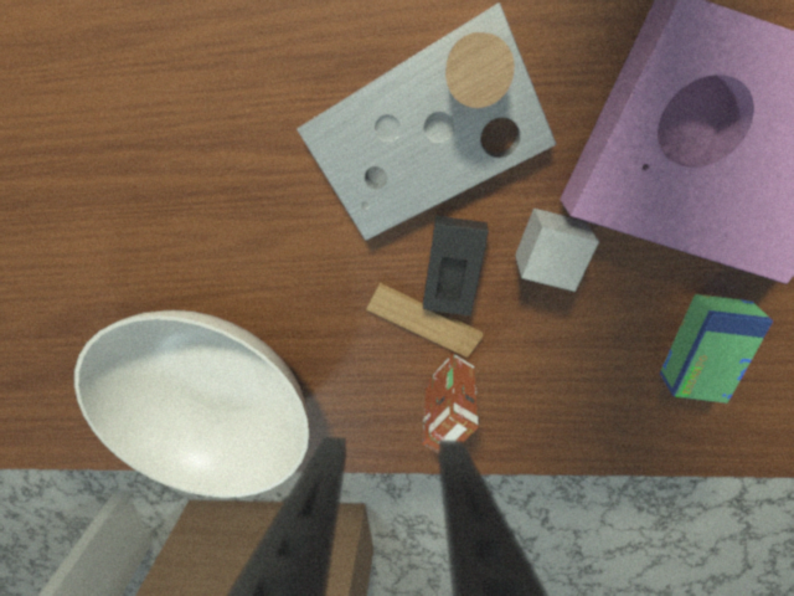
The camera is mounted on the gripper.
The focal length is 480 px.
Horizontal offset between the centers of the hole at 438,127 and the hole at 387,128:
3.3 cm
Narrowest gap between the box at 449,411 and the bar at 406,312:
0.6 cm
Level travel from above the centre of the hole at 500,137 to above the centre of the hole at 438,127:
4.0 cm
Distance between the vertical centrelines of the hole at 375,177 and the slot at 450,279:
9.2 cm
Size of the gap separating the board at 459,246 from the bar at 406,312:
0.4 cm
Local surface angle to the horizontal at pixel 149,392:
33 degrees
